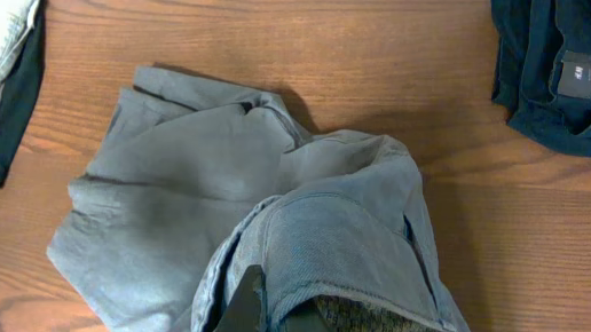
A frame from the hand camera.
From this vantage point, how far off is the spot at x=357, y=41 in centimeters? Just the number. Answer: 42.7
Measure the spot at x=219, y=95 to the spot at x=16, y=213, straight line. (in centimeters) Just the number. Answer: 32.6
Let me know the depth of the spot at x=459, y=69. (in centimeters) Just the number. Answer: 39.9
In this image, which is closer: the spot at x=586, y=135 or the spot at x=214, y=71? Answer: spot at x=586, y=135
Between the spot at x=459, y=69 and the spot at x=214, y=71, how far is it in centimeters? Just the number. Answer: 27.9
